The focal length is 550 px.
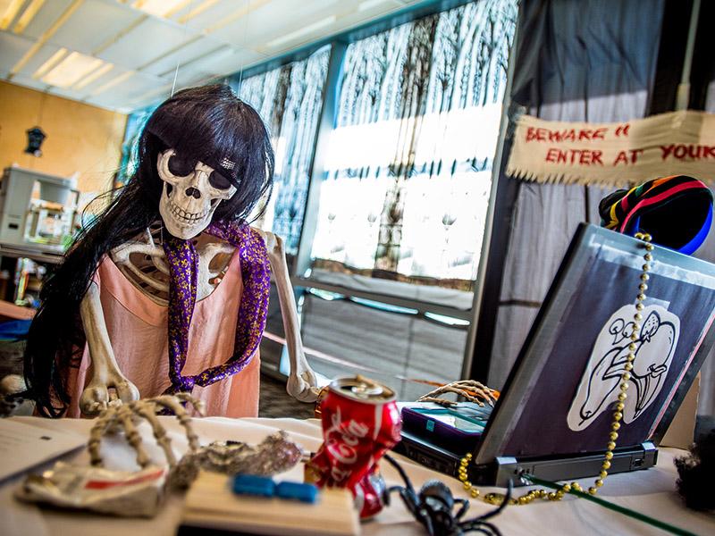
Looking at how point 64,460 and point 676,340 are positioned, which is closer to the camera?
point 64,460

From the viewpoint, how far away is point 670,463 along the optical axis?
103cm

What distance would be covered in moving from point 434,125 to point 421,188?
0.40 m

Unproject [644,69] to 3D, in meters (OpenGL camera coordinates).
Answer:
(1.23, 0.85, -2.35)

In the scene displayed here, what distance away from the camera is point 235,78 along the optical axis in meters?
1.36

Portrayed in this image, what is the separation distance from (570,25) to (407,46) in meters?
1.31

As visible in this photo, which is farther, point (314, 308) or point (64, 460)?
point (314, 308)

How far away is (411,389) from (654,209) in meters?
2.67

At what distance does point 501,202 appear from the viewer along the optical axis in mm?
2846

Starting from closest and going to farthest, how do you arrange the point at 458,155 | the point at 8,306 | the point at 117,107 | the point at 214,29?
the point at 8,306 < the point at 458,155 < the point at 214,29 < the point at 117,107

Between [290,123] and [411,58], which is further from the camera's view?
[290,123]

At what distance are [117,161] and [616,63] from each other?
7.08 feet

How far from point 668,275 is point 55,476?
0.75m

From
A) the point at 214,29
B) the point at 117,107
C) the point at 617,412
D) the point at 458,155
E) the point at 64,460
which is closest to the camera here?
the point at 64,460

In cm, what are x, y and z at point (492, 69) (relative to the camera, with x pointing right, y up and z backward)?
(76, 112, -310)

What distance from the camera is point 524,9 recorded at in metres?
2.80

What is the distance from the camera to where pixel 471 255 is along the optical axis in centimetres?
310

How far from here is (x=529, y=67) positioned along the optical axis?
2.69 meters

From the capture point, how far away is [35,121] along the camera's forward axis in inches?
304

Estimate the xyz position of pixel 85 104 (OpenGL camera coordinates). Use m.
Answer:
(-3.90, 2.35, -7.88)

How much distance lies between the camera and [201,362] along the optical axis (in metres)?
1.23

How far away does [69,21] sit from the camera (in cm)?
482

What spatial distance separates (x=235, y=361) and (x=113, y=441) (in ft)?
1.89
